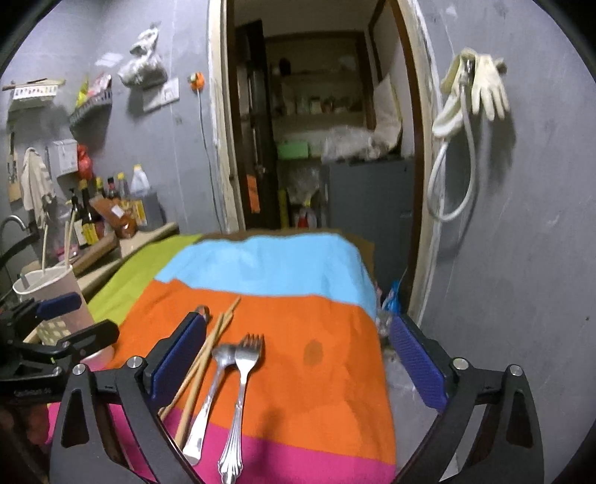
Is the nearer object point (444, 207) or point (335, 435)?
point (335, 435)

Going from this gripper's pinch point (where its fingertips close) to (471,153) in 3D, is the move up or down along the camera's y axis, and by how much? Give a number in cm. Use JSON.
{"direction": "up", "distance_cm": 31.0}

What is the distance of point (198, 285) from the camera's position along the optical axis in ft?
1.143

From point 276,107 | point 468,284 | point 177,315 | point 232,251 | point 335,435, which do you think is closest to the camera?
point 335,435

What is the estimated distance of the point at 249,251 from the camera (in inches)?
16.70

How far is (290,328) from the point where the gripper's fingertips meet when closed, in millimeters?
137

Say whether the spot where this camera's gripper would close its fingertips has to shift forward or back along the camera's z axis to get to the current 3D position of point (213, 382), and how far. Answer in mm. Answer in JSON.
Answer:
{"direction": "forward", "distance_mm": 54}

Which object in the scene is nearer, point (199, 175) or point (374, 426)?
point (374, 426)

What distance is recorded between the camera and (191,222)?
79.2 cm

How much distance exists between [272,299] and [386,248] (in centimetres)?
100.1

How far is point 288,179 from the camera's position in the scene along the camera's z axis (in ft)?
6.316

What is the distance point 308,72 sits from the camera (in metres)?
1.544

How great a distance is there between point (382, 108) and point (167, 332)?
169.3 centimetres

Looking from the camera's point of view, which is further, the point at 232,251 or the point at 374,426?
the point at 232,251

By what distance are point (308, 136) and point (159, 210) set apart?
149.8 centimetres

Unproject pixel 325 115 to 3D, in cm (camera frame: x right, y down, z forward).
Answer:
(25.7, -113.9, 171.4)

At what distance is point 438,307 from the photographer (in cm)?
81.3

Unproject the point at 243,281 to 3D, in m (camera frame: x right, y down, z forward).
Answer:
(-0.081, 0.051, 0.348)

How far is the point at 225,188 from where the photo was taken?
0.740 metres

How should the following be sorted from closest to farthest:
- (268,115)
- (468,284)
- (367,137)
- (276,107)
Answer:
(468,284), (367,137), (268,115), (276,107)

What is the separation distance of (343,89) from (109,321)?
2117 millimetres

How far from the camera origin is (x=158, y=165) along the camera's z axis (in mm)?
708

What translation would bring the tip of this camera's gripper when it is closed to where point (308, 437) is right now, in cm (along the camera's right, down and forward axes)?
(0.9, 10.9, 0.3)

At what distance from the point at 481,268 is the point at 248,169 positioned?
141.2 cm

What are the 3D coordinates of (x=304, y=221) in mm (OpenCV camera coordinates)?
(66, -202, 1713)

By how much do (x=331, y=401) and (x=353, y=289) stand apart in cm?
17.4

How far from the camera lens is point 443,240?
28.15 inches
